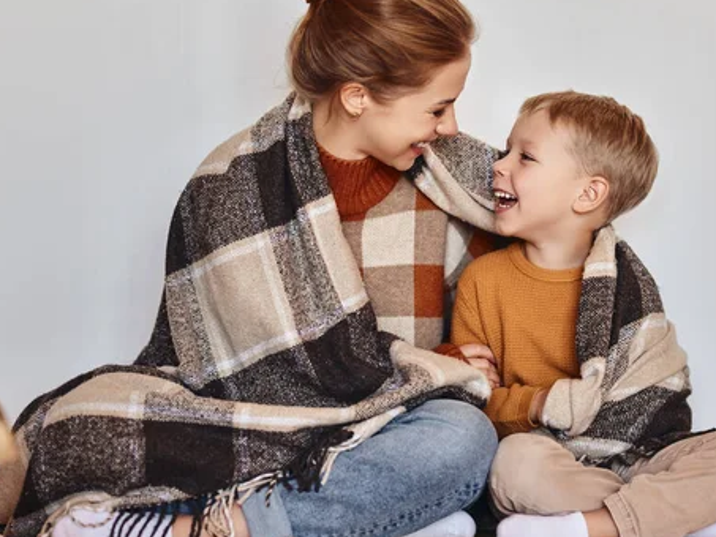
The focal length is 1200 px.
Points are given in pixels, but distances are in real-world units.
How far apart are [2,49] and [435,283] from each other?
884 millimetres

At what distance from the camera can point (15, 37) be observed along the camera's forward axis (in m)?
2.11

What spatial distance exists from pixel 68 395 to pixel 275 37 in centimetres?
80

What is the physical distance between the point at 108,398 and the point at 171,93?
722mm

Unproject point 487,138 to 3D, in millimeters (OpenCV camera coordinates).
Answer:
(227, -229, 2100)

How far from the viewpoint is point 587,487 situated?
1.60m

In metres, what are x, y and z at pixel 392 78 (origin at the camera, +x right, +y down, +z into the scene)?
(0.05, -0.27, 1.72)

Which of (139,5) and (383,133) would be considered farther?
(139,5)

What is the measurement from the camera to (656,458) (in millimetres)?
1697

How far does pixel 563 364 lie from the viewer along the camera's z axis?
180cm

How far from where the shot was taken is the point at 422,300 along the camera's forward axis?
1.87 m

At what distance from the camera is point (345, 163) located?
5.98 feet

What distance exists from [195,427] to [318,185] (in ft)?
1.34

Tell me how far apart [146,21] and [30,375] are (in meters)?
0.67

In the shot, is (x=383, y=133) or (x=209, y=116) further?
(x=209, y=116)

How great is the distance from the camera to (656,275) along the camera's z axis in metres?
2.11

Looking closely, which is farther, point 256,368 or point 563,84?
point 563,84

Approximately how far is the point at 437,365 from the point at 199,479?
1.20 feet

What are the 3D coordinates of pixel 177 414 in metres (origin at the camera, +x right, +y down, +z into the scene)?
(-0.24, 0.20, 1.59)

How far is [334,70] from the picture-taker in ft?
5.70

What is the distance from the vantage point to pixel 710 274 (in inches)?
83.1
